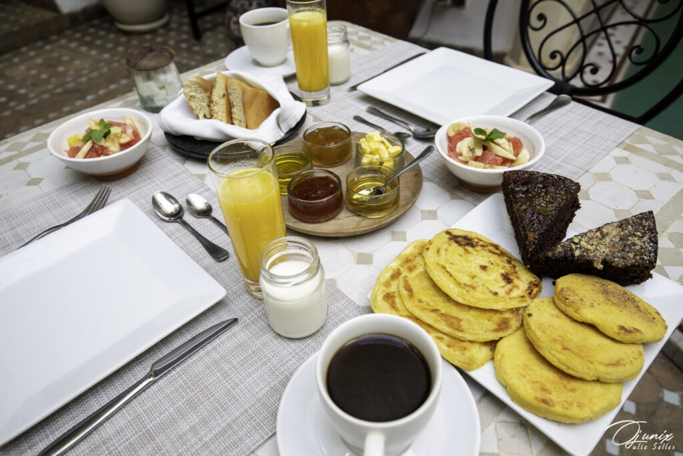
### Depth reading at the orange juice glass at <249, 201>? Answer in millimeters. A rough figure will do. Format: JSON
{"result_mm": 449}

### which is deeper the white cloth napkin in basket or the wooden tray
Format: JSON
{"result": "white cloth napkin in basket"}

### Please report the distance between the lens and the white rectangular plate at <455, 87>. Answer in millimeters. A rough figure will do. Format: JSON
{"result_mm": 780}

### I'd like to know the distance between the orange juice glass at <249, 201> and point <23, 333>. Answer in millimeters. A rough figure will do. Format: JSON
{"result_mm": 233}

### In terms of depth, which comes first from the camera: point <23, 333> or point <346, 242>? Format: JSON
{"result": "point <23, 333>"}

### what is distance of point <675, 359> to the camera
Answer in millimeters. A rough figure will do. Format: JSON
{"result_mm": 767}

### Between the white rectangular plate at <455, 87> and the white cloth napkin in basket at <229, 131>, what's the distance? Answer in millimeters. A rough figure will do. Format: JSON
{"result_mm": 348}

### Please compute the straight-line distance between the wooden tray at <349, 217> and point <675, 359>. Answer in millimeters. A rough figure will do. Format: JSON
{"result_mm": 562}

